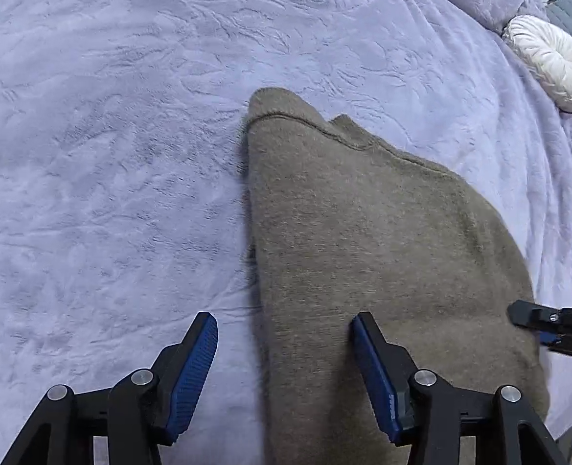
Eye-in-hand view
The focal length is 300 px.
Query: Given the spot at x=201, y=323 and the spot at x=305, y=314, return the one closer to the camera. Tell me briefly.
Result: the spot at x=201, y=323
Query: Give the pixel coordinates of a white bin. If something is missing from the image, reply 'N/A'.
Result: N/A
